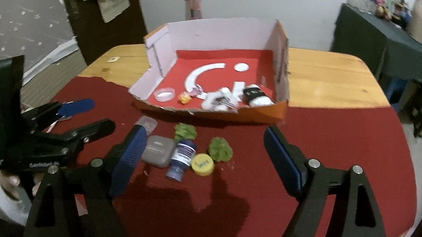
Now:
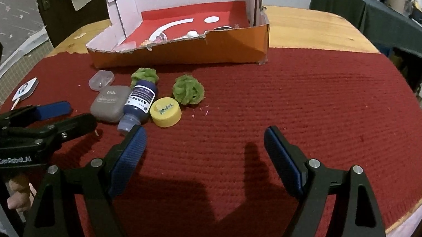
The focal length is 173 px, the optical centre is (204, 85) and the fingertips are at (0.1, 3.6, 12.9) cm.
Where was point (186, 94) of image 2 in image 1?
[219, 156]
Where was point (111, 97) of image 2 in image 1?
[159, 148]
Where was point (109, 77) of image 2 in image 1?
[153, 123]
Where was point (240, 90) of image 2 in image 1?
[260, 151]
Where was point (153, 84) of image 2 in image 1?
[193, 141]
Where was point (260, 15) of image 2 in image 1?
[284, 82]
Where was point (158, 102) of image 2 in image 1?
[197, 158]
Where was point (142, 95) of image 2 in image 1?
[186, 152]
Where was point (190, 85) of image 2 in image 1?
[223, 149]
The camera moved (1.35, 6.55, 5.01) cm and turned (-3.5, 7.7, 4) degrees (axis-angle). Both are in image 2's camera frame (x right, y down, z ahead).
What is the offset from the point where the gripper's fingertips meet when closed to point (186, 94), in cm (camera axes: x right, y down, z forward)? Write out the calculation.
Same point in image 1: (219, 156)
Lens distortion: too large to triangulate
Estimated depth: about 15.3 cm
Right of the camera = (x - centre x) * depth / focal length = (186 - 204) * 15.3 / 173 = -1.6 cm
Down from the camera = (y - centre y) * depth / focal length = (94 - 85) * 15.3 / 173 = 0.8 cm
Offset = (right, down, depth) - fingertips = (-1.6, 0.8, 15.3) - (0.1, 3.6, 12.9) = (-1.7, -2.8, 2.4) cm
Between the fingers? no
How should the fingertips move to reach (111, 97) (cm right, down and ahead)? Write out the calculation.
Same point in image 1: (159, 148)
Lens distortion: too large to triangulate
Estimated depth: about 16.3 cm
Right of the camera: about -9.8 cm
Down from the camera: about 1.3 cm
Offset = (right, down, depth) - fingertips = (-9.8, 1.3, 16.3) - (0.1, 3.6, 12.9) = (-9.9, -2.3, 3.4) cm
Between the fingers? no
